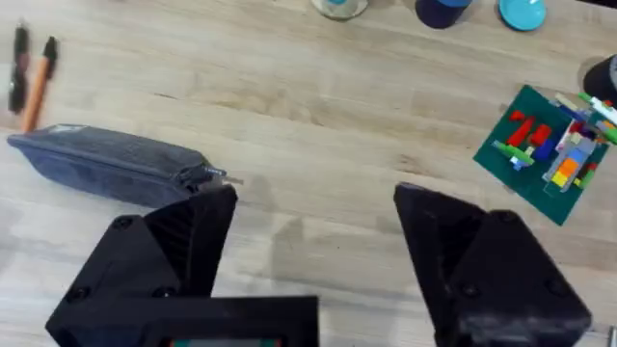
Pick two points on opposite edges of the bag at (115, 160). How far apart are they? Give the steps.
Actual span ≈ 8.3 cm
Endpoints: (107, 197), (122, 132)
Span in the image = √((122 − 107)² + (197 − 132)²) = 67 px
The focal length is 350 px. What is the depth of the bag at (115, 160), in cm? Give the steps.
Depth = focal length × actual span / span in the image = 350 × 8.3 / 67 = 43.4 cm
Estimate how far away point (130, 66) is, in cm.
51.8
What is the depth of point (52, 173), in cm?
42.6
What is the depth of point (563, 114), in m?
0.554
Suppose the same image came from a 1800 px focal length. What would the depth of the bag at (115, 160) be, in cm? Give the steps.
Depth = focal length × actual span / span in the image = 1800 × 8.3 / 67 = 223.0 cm
